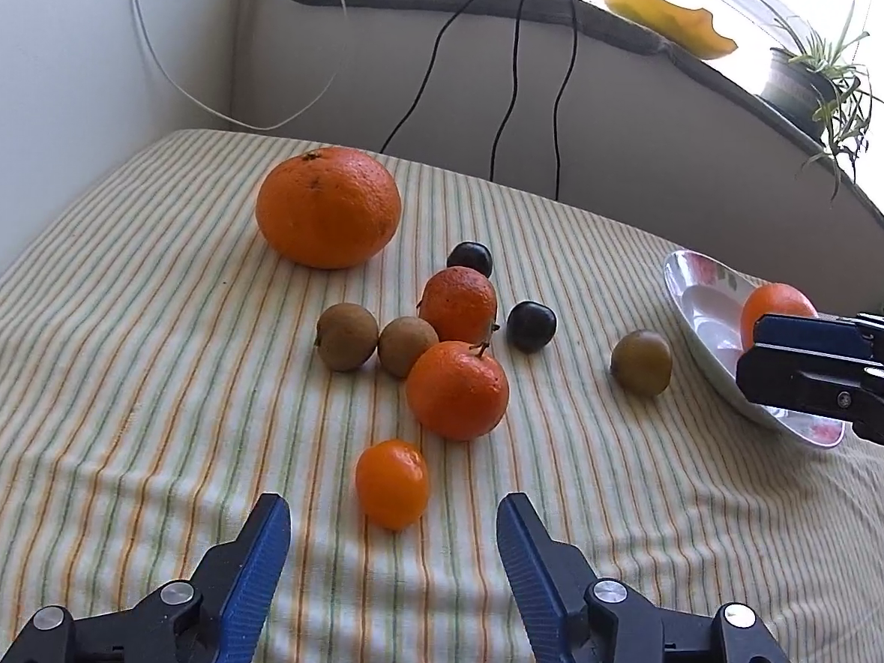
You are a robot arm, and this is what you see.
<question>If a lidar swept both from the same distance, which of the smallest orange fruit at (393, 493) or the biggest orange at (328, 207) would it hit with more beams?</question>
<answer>the biggest orange</answer>
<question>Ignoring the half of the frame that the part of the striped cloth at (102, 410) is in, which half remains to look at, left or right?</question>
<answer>right</answer>
